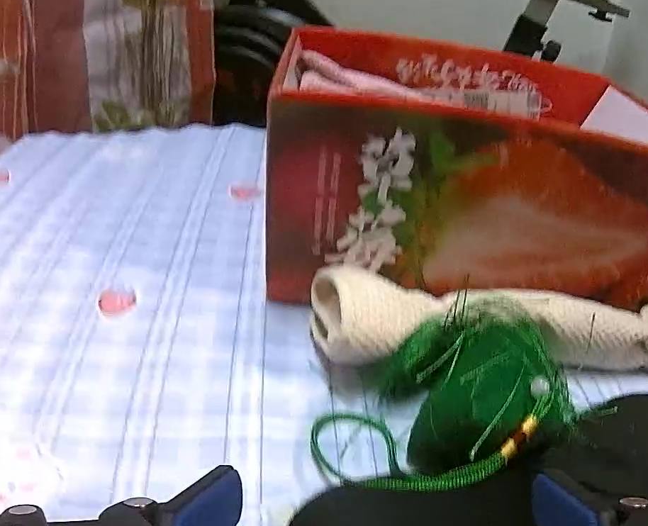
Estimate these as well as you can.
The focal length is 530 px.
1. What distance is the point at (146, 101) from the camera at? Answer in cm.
84.9 centimeters
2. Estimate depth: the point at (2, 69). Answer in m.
0.508 meters
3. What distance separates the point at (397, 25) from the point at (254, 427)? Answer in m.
1.249 meters
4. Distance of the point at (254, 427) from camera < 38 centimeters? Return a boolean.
true
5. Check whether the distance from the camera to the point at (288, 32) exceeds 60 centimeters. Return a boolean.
true
